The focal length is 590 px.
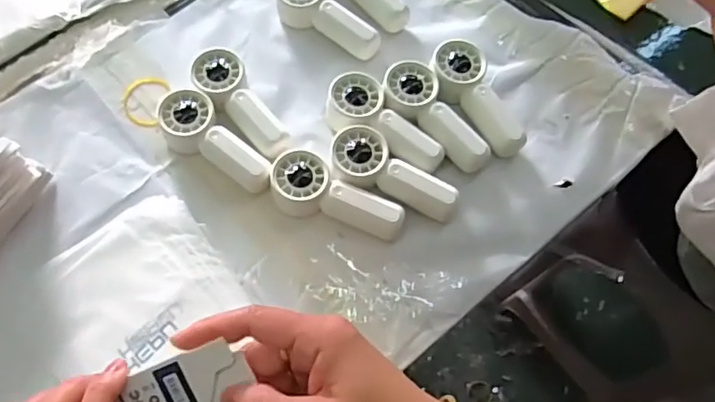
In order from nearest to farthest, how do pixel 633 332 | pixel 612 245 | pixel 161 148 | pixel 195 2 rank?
pixel 161 148
pixel 195 2
pixel 612 245
pixel 633 332

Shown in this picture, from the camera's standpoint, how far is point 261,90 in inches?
20.96

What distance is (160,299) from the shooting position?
0.45m

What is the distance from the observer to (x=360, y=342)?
318mm

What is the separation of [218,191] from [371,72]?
174mm

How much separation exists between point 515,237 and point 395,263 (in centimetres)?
9.9

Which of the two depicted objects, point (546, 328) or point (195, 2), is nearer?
point (195, 2)

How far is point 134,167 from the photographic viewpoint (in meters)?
0.50

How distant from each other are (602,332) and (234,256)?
2.863ft

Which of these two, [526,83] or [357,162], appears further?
[526,83]

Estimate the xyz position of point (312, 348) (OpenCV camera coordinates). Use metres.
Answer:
(-0.024, 0.078, 0.310)

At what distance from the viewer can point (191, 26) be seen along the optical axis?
0.56 metres

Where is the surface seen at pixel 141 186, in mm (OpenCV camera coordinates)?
(-184, -12, 491)

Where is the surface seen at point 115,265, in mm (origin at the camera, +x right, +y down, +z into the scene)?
(-193, 51, 459)

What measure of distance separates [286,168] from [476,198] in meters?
0.16

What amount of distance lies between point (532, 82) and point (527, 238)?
154 mm

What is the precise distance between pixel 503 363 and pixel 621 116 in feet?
2.44

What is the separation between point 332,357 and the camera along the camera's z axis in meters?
0.31

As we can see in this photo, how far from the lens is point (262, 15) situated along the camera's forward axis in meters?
0.56

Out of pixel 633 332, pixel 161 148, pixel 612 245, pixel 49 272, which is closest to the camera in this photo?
pixel 49 272

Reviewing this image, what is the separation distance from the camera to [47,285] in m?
0.45

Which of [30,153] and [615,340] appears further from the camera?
[615,340]

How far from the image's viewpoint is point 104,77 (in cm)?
53.3
